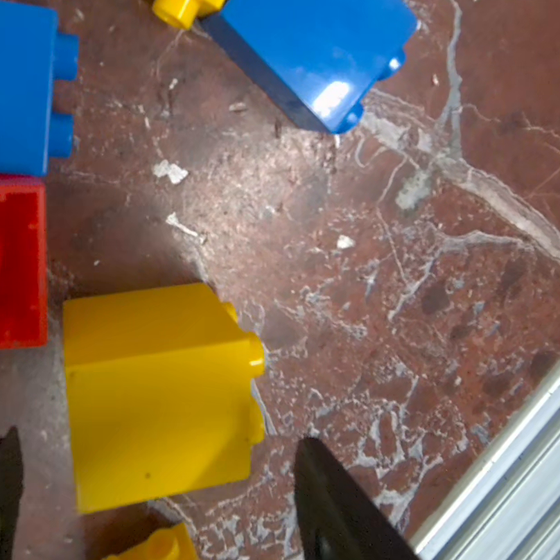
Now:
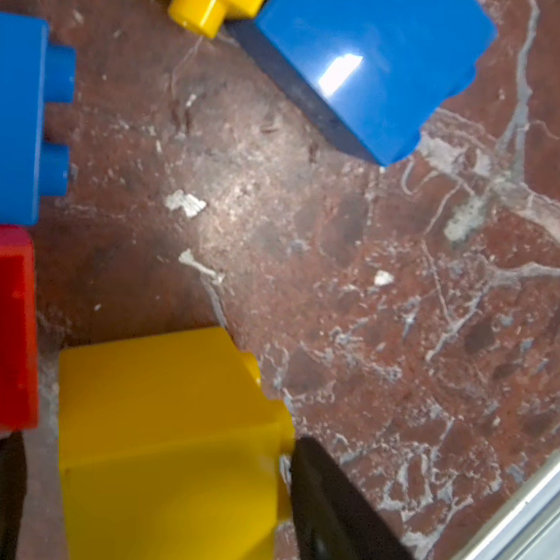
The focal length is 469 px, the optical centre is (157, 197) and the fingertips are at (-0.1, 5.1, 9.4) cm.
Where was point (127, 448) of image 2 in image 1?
[124, 358]
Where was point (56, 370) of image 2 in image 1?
[60, 315]
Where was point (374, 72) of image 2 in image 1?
[321, 56]
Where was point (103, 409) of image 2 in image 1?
[103, 335]
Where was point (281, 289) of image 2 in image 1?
[255, 250]
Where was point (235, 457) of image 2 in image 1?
[215, 374]
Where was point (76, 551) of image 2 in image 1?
[79, 452]
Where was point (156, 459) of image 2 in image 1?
[148, 368]
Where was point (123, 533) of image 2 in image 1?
[119, 435]
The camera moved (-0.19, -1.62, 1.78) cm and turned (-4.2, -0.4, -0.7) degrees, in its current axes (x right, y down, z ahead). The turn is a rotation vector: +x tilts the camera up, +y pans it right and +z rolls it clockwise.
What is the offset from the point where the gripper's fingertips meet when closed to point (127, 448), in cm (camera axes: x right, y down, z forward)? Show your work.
Same point in image 1: (124, 358)
Lens distortion: small
Corrected for the turn = (124, 358) rotated by (4.2, 0.4, 0.7) degrees = (126, 320)
Shift in y = 320 - 448 = -128 px
Pixels from centre = 320 - 197 = 123 px
Depth = (focal length * move down - pixels from centre * move ahead) / shift = (469 * (-1.62) - 123 * 1.78) / (-128) = (-759.78 - 218.94) / (-128) = -978.72 / (-128) = 7.6 cm
Right of the camera: about -0.5 cm
Down from the camera: about 3.8 cm
From the fingertips = (right, down, depth) - fingertips = (-0.5, 3.8, 7.6) - (-0.1, 5.1, 9.4) = (-0.4, -1.3, -1.8) cm
Would the fingertips close on that exact spot? no
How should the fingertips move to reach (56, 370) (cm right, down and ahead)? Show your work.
Same point in image 1: (60, 315)
Lens distortion: small
Corrected for the turn = (60, 315) rotated by (4.2, 0.4, 0.7) degrees = (64, 278)
Shift in y = 278 - 370 = -92 px
Pixels from centre = 278 - 197 = 81 px
Depth = (focal length * move down - pixels from centre * move ahead) / shift = (469 * (-1.62) - 81 * 1.78) / (-92) = (-759.78 - 144.18) / (-92) = -903.96 / (-92) = 9.8 cm
Right of the camera: about -2.1 cm
Down from the camera: about 3.4 cm
From the fingertips = (right, down, depth) - fingertips = (-2.1, 3.4, 9.8) - (-0.1, 5.1, 9.4) = (-2.0, -1.7, 0.4) cm
Would the fingertips close on that exact spot? maybe
